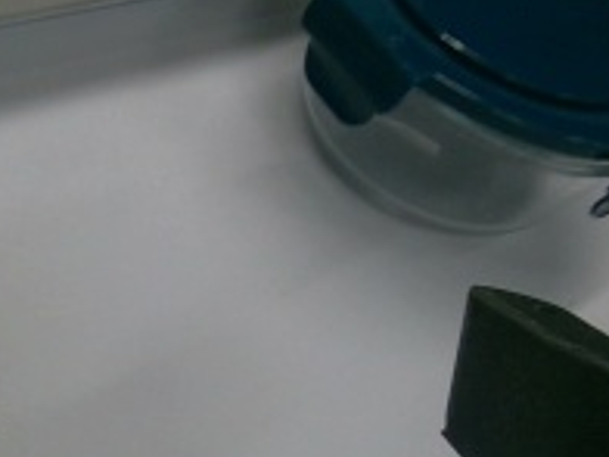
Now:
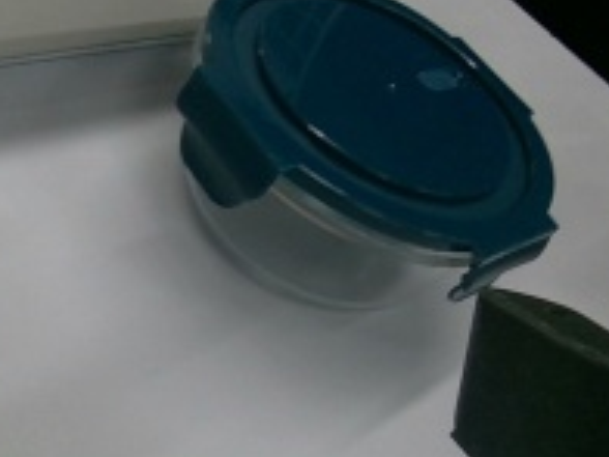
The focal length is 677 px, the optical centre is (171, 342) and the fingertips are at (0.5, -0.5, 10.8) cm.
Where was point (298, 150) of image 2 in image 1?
[432, 59]
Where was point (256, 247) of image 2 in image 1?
[379, 168]
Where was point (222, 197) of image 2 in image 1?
[349, 113]
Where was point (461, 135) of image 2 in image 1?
[605, 40]
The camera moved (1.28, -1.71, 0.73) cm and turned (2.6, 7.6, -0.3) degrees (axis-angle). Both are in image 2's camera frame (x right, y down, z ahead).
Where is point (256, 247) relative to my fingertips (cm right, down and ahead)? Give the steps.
Match in image 1: (379, 168)
Lens distortion: small
Without the rotation = (379, 168) rotated by (-2.6, -7.6, 0.3) degrees = (283, 206)
Parallax in y = 206 - 247 = -41 px
Pixels from centre = 206 - 342 = -136 px
Depth = (focal length * move down - pixels from centre * move ahead) / parallax = (677 * (-1.71) - (-136) * 0.73) / (-41) = (-1157.67 - (-99.28)) / (-41) = -1058.39 / (-41) = 25.8 cm
Right of the camera = (x - centre x) * depth / focal length = (256 - 171) * 25.8 / 677 = 3.2 cm
Down from the camera = (y - centre y) * depth / focal length = (247 - 342) * 25.8 / 677 = -3.6 cm
From the fingertips = (right, down, depth) - fingertips = (3.2, -3.6, 25.8) - (0.5, -0.5, 10.8) = (2.7, -3.1, 15.0) cm
Is that point where the fingertips would close? no
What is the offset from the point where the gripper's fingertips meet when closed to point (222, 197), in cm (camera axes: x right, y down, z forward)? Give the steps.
Match in image 1: (349, 113)
Lens distortion: small
Without the rotation = (349, 113) rotated by (-2.6, -7.6, 0.3) degrees = (255, 153)
Parallax in y = 153 - 197 = -44 px
Pixels from centre = 153 - 342 = -189 px
Depth = (focal length * move down - pixels from centre * move ahead) / parallax = (677 * (-1.71) - (-189) * 0.73) / (-44) = (-1157.67 - (-137.97)) / (-44) = -1019.7 / (-44) = 23.2 cm
Right of the camera = (x - centre x) * depth / focal length = (222 - 171) * 23.2 / 677 = 1.7 cm
Down from the camera = (y - centre y) * depth / focal length = (197 - 342) * 23.2 / 677 = -5.0 cm
From the fingertips = (right, down, depth) - fingertips = (1.7, -5.0, 23.2) - (0.5, -0.5, 10.8) = (1.2, -4.5, 12.4) cm
Is that point where the fingertips would close? no
